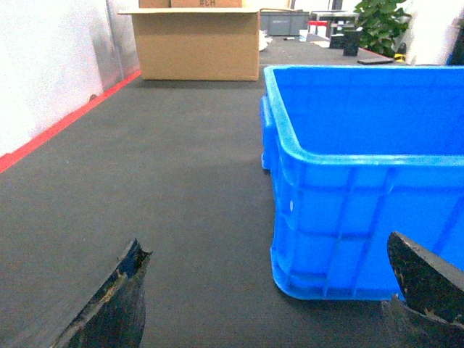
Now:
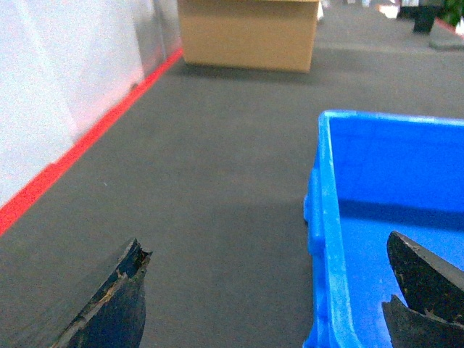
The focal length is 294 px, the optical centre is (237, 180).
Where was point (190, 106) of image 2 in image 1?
[149, 106]
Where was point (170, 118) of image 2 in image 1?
[130, 115]
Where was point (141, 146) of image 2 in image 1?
[102, 135]
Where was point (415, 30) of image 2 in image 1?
[345, 54]
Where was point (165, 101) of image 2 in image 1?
[125, 104]
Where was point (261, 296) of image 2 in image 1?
[228, 223]
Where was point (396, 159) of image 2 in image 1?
[333, 105]
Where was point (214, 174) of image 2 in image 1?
[176, 148]
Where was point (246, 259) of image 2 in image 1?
[211, 201]
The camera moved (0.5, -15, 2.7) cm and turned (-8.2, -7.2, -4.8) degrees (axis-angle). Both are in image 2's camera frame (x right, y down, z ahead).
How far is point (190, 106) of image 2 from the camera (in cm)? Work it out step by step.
Match in image 1: (149, 106)
Lens distortion: small
Corrected for the turn = (149, 106) rotated by (8.2, 7.2, 4.8) degrees = (193, 56)
Disparity in y = 56 − 106 = -50 px
Pixels from centre = 56 − 180 = -124 px
Depth = (focal length × move down − pixels from centre × move ahead) ÷ disparity = (294 × (-15) − (-124) × 2.7) ÷ (-50) = (-4410 − (-334.8)) ÷ (-50) = -4075.2 ÷ (-50) = 81.5 cm
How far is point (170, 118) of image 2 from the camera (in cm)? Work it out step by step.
Match in image 1: (130, 115)
Lens distortion: small
Corrected for the turn = (130, 115) rotated by (8.2, 7.2, 4.8) degrees = (174, 65)
Disparity in y = 65 − 118 = -53 px
Pixels from centre = 65 − 180 = -115 px
Depth = (focal length × move down − pixels from centre × move ahead) ÷ disparity = (294 × (-15) − (-115) × 2.7) ÷ (-53) = (-4410 − (-310.5)) ÷ (-53) = -4099.5 ÷ (-53) = 77.3 cm
